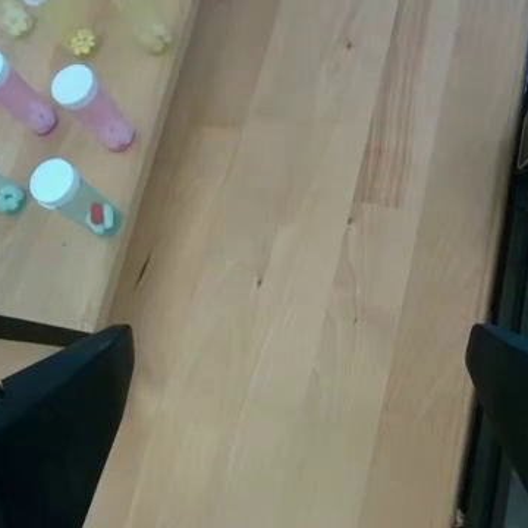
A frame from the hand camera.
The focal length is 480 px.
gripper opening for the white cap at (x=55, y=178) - 2.6 cm
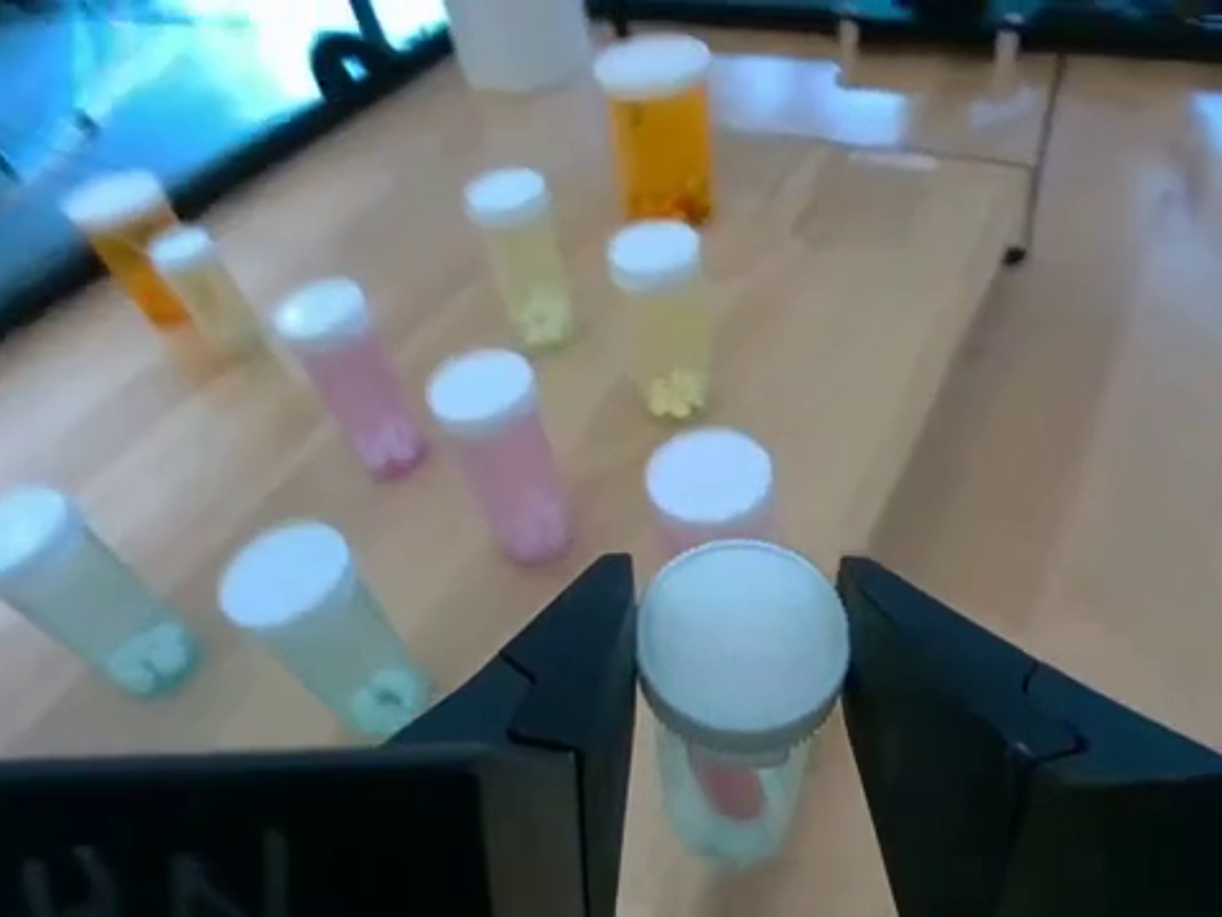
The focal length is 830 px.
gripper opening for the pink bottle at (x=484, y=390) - 2.2 cm
